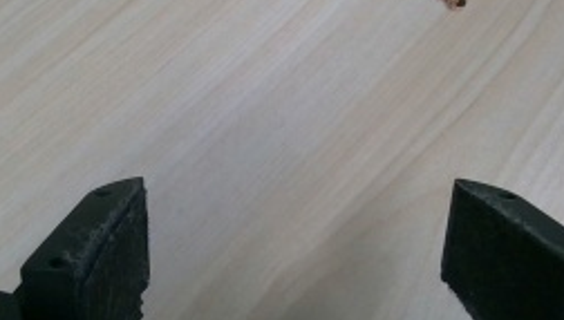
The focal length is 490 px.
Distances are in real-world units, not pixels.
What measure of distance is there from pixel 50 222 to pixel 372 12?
12.6 cm

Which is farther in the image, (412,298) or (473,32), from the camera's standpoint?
(473,32)

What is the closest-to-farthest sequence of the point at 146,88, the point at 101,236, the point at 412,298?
the point at 101,236
the point at 412,298
the point at 146,88

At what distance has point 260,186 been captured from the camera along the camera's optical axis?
145mm

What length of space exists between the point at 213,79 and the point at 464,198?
0.301ft

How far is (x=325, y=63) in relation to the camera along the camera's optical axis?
6.44 inches

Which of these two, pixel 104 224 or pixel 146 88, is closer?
pixel 104 224

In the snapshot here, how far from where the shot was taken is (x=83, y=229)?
7.5 centimetres

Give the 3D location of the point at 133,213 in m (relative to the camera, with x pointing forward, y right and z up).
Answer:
(0.087, -0.027, -0.010)

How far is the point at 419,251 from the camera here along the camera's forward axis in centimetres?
14.0

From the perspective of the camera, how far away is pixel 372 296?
0.134 meters

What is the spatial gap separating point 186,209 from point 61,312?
76 mm

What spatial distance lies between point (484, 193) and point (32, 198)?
0.120 meters

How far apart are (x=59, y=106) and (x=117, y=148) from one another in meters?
0.025

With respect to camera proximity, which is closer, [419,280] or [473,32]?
[419,280]

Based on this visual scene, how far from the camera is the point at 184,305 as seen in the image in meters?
0.130

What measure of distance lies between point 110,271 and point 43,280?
1.2cm

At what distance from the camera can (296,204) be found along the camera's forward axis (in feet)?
0.470

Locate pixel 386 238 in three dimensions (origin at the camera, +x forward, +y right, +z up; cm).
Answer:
(14.1, 3.0, -2.3)

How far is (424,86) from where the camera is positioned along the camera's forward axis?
16.3 cm

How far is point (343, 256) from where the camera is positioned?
138 millimetres

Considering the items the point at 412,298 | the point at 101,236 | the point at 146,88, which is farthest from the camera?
the point at 146,88

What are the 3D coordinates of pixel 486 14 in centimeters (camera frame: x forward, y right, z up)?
(17.7, 7.2, 5.1)
